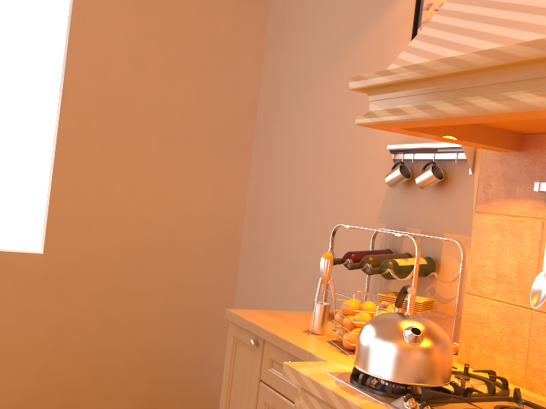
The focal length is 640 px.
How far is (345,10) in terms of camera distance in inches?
122

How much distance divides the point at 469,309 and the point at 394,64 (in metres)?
0.82

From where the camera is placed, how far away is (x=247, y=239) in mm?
3786

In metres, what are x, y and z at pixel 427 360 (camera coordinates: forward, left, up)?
(1.55, -0.37, -0.37)

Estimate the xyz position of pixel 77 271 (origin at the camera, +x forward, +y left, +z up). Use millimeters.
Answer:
(3397, 1046, -357)

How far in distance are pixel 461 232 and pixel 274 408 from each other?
89 cm

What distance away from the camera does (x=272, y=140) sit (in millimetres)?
3630

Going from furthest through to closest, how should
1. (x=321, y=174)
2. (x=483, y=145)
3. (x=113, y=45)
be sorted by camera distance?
(x=113, y=45) > (x=321, y=174) > (x=483, y=145)

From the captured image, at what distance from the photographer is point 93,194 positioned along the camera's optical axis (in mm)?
3410

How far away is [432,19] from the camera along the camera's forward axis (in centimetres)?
169

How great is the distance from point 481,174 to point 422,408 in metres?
0.90

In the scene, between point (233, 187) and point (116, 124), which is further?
point (233, 187)

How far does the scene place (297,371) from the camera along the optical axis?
1717 mm

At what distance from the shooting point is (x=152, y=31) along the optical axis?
351 centimetres

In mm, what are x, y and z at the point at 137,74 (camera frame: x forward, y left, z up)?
(3483, 745, 716)

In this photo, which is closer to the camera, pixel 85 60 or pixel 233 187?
pixel 85 60

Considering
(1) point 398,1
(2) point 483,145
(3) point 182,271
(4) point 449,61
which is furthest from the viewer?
(3) point 182,271

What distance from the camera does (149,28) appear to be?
3.50 m

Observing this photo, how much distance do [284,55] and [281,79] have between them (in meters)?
0.13

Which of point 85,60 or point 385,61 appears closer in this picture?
point 385,61

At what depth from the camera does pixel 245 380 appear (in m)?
2.36

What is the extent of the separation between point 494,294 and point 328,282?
546 mm

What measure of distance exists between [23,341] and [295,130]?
1.80 metres
